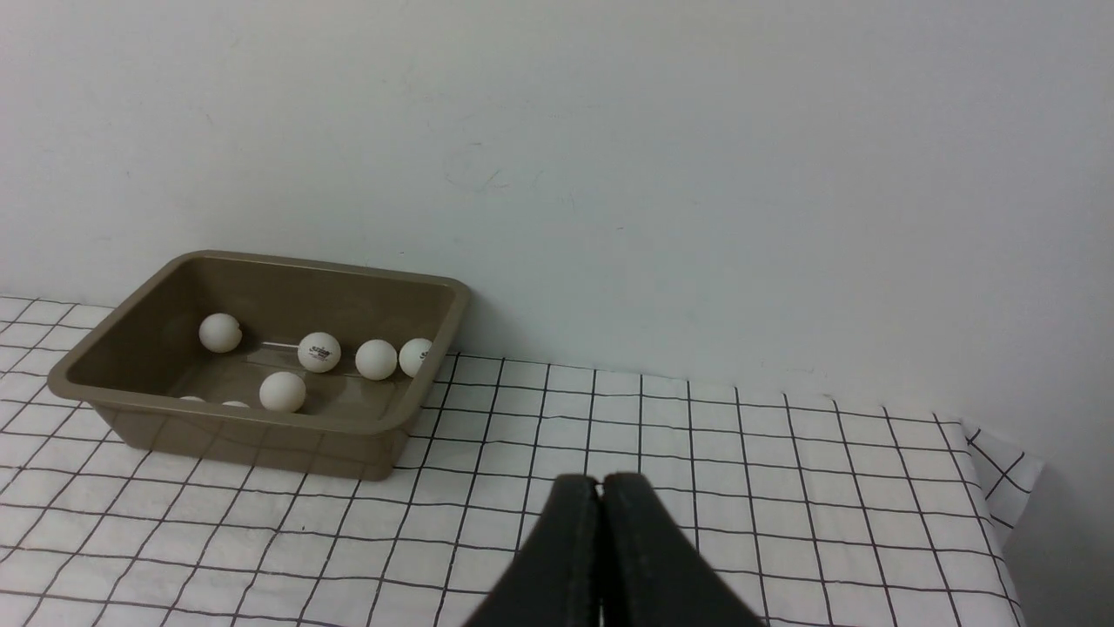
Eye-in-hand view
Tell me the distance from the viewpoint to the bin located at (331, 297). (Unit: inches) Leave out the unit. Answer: 31.3
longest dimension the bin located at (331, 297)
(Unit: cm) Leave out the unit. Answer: 31.0
